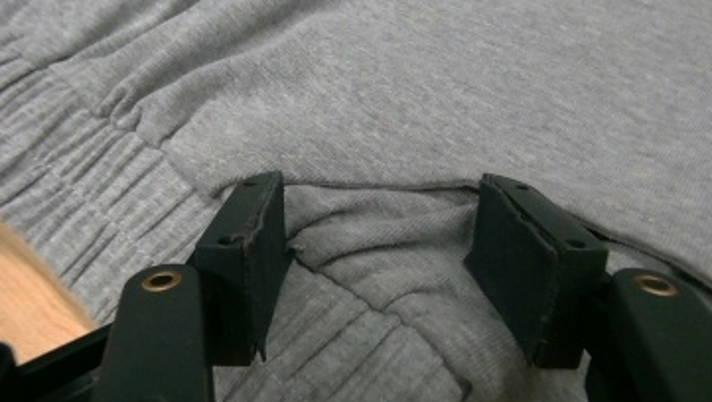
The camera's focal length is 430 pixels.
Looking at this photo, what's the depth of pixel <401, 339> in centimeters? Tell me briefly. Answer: Along the camera's viewing axis, pixel <401, 339> is 8.6 cm out.
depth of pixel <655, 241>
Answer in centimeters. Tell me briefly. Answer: From the lens, pixel <655, 241> is about 9.7 cm away.
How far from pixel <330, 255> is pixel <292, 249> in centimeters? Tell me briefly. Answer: Straight-line distance, pixel <292, 249> to pixel <330, 255>: 0.9 cm.
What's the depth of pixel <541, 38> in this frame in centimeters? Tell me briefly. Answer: The distance from the camera to pixel <541, 38> is 14.1 cm.
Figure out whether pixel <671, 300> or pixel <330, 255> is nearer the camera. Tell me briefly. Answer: Of pixel <671, 300> and pixel <330, 255>, the one nearer the lens is pixel <671, 300>.
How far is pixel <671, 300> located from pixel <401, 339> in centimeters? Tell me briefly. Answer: In the real scene, pixel <671, 300> and pixel <401, 339> are separated by 4.5 cm, point to point.
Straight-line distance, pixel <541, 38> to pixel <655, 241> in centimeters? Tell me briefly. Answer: distance from pixel <541, 38> to pixel <655, 241> is roughly 7.7 cm
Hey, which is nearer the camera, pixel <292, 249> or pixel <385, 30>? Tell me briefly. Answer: Out of pixel <292, 249> and pixel <385, 30>, closest to the camera is pixel <292, 249>.
